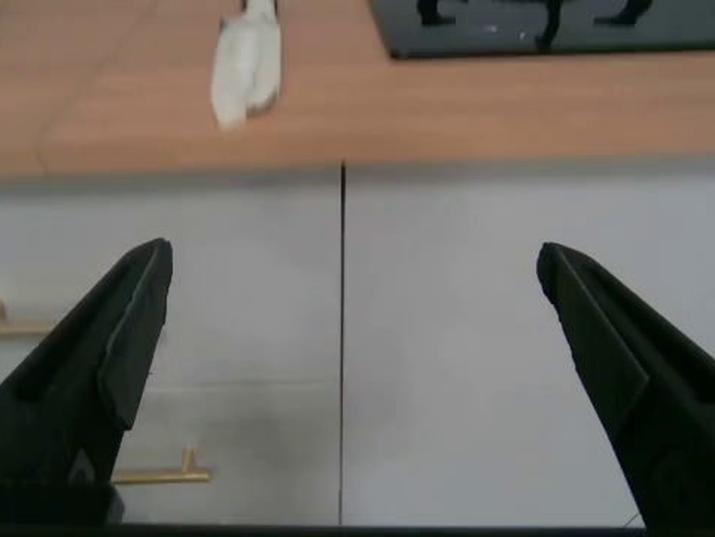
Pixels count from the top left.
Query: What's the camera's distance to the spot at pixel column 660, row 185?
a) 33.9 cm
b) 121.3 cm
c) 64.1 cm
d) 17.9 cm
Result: a
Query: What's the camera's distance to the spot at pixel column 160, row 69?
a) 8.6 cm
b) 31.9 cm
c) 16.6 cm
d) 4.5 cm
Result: b
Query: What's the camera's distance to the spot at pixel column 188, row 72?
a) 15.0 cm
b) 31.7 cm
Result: b
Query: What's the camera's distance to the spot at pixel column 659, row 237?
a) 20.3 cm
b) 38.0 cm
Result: b
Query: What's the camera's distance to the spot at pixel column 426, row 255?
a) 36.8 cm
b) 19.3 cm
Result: a
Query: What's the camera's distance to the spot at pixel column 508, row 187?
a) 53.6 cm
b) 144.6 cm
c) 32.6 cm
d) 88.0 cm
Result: c
